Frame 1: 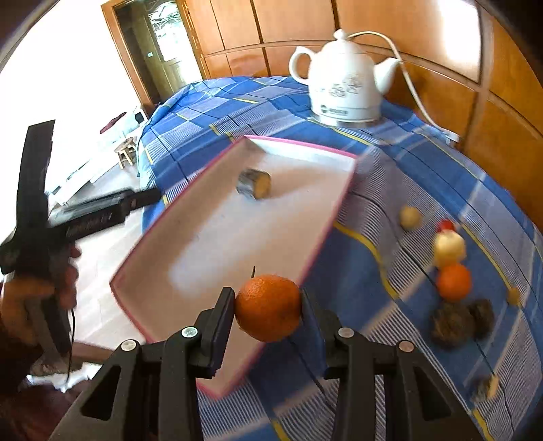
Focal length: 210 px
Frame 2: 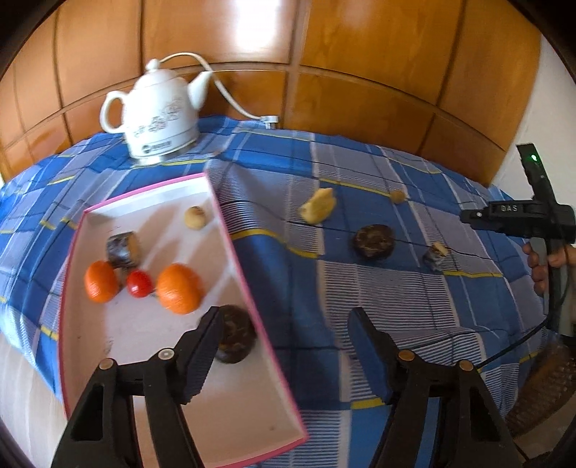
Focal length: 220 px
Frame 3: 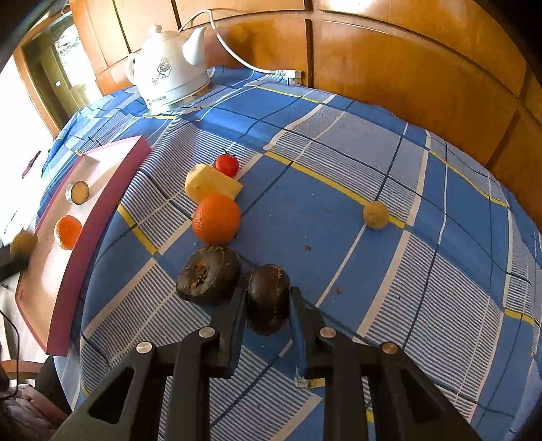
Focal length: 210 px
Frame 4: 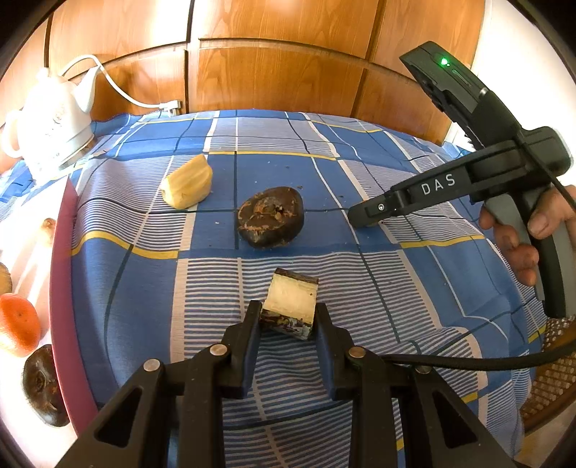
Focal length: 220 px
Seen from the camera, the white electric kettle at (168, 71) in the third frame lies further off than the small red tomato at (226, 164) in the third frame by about 61 millimeters.
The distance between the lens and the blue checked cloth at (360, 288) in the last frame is 145 millimeters.
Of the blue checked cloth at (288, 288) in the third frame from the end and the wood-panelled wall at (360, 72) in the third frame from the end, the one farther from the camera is the wood-panelled wall.
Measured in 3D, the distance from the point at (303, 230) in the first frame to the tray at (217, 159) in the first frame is 171 millimeters.
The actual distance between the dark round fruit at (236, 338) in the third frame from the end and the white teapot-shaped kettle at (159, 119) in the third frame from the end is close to 357 millimeters.
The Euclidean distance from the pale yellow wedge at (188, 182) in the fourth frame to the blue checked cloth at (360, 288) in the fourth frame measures 153 millimeters.
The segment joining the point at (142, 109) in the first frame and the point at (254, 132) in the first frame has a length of 2091 millimeters.
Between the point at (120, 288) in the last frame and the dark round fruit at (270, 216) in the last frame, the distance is 102 millimeters.
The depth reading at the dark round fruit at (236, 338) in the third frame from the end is 143 millimeters.
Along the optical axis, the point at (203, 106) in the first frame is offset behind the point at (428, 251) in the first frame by 399 millimeters.
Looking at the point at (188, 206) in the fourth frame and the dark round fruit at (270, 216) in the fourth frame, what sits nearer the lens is the dark round fruit at (270, 216) in the fourth frame.
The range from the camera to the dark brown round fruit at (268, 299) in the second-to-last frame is 109 millimeters.
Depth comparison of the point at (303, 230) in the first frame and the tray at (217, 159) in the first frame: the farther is the tray at (217, 159) in the first frame.
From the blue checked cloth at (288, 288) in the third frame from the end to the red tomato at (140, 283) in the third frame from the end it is 132 millimeters.
